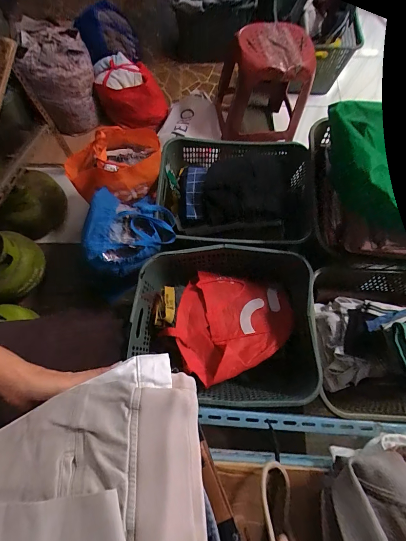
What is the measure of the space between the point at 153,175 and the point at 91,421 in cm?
89.9

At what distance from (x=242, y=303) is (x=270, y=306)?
93 mm

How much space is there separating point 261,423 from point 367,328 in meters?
0.407

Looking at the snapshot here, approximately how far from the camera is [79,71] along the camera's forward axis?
1.490 meters

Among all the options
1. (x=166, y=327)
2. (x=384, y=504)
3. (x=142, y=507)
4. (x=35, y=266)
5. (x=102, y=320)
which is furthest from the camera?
(x=102, y=320)

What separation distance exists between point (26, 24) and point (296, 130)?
142.5cm

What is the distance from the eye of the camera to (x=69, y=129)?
1.699 m

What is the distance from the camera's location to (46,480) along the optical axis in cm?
28.0

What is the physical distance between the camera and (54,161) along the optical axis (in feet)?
4.978

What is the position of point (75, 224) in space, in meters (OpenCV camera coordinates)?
(-0.581, -0.212, 1.354)

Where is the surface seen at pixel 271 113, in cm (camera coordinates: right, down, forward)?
(39.1, -90.2, 171.1)

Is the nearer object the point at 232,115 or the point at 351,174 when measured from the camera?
the point at 351,174

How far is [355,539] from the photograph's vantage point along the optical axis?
0.322m

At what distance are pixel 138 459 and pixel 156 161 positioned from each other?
0.942 metres

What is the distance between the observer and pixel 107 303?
1.300 m

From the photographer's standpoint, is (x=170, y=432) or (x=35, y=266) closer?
(x=170, y=432)

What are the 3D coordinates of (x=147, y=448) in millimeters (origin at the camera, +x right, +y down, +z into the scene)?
(-51, 163, 278)

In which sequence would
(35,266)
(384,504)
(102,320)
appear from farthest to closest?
(102,320) → (35,266) → (384,504)

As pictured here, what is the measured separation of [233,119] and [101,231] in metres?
0.847

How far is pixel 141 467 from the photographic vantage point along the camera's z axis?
272 millimetres

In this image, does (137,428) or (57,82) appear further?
(57,82)

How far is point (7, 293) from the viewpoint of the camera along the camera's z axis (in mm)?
1134

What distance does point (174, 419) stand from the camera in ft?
0.955
